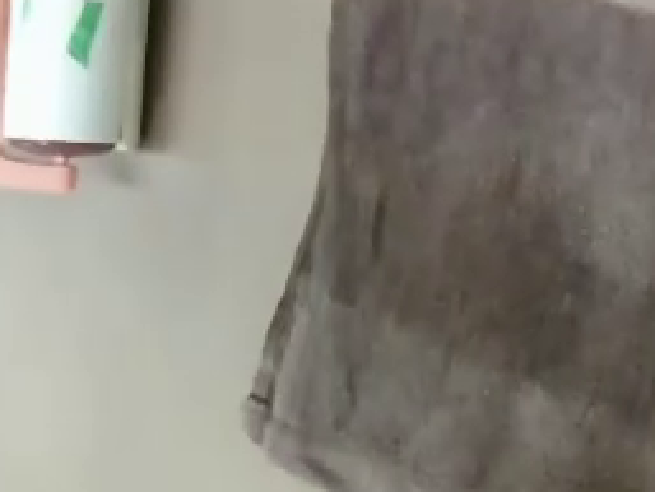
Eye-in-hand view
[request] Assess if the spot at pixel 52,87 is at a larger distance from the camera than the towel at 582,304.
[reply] yes
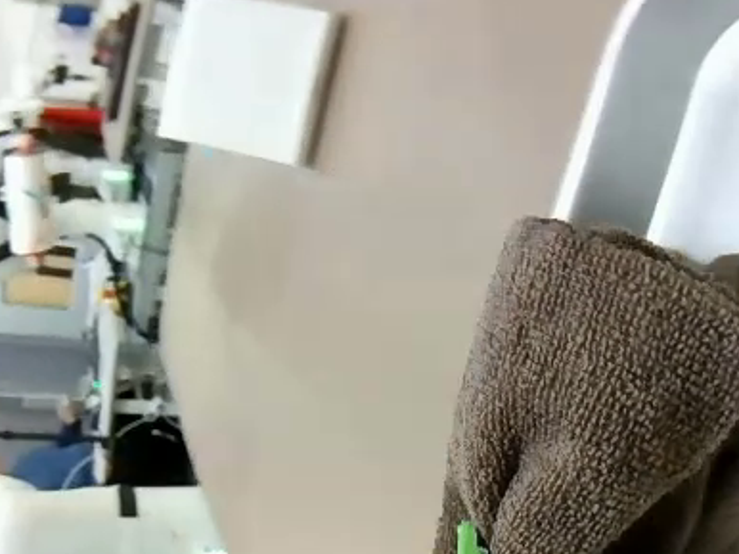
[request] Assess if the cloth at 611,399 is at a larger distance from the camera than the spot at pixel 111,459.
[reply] no
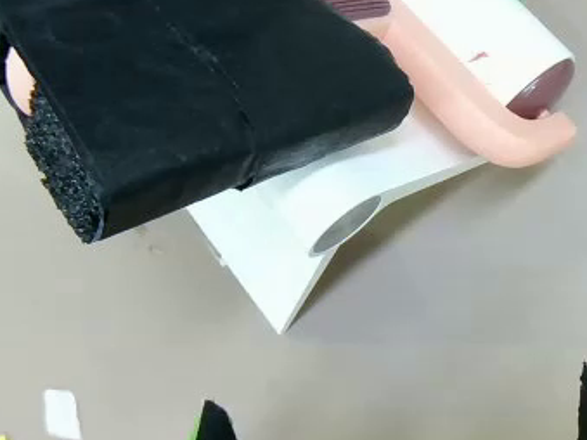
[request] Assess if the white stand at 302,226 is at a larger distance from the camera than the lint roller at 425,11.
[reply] no
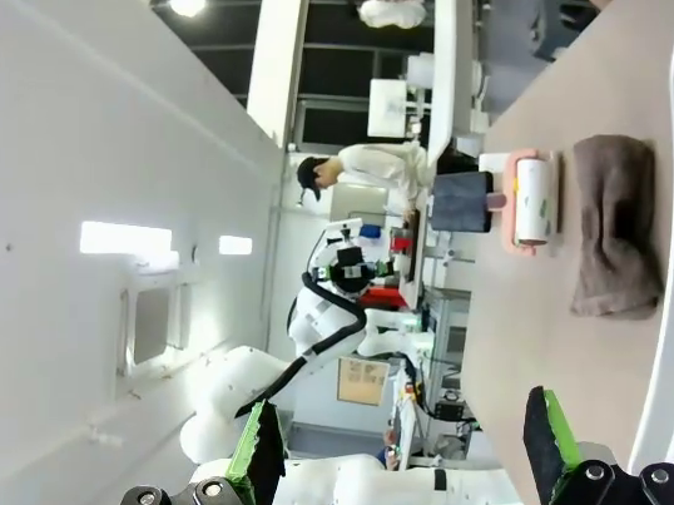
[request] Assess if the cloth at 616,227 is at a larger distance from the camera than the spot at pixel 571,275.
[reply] no
